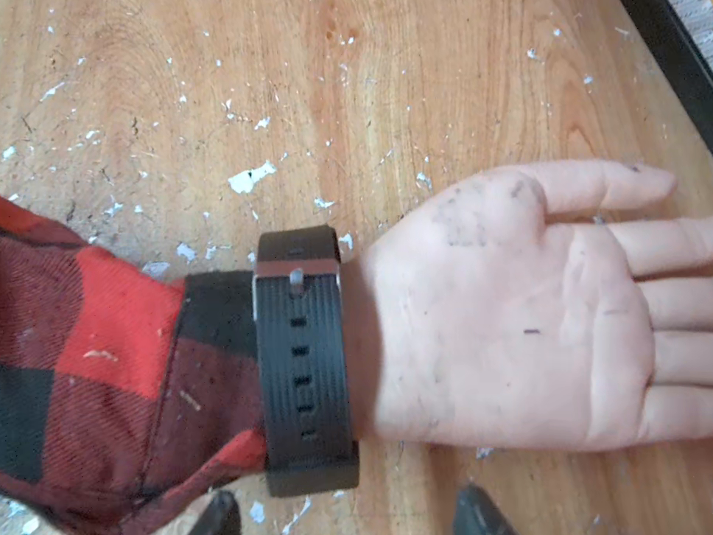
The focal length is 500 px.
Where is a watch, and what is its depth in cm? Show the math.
Pixel: (313, 452)
Endpoints: (259, 365), (344, 358)
Size in the image = sqrt((344 - 259)^2 + (365 - 358)^2) = 85 px
Real size ≈ 2.2 cm
Depth = focal length * real size / size in the image = 500 * 2.2 / 85 = 12.9 cm
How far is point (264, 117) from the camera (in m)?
0.222
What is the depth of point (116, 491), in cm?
12.5
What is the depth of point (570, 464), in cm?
18.3
